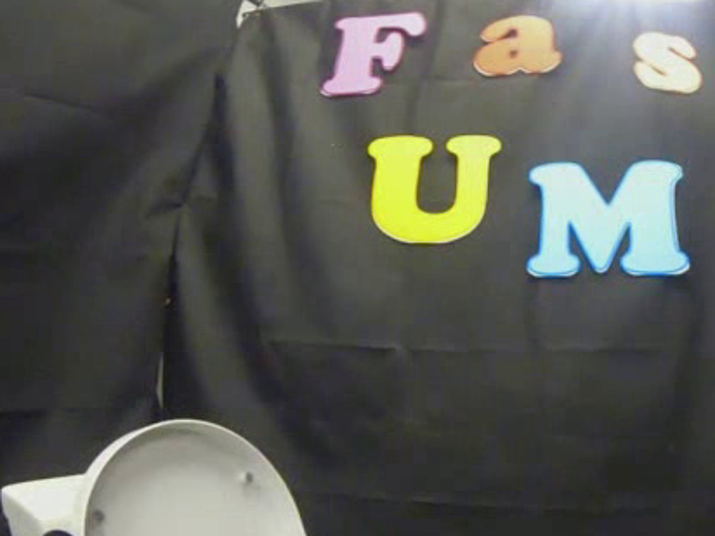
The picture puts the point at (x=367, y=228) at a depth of five feet.
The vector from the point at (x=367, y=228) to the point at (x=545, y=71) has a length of two feet.
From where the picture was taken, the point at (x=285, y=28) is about five feet away.
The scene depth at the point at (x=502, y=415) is four feet.
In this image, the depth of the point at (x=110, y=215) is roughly four feet.
